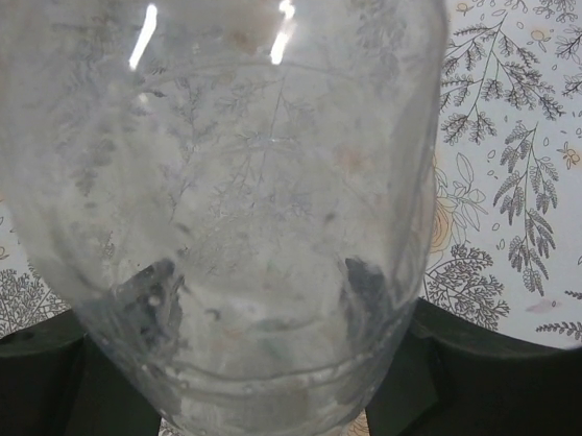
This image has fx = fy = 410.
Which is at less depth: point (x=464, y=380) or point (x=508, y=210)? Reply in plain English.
Point (x=464, y=380) sits closer.
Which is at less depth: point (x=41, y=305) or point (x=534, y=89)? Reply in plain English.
Point (x=41, y=305) sits closer.
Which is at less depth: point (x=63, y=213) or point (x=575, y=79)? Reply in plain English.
Point (x=63, y=213) sits closer.
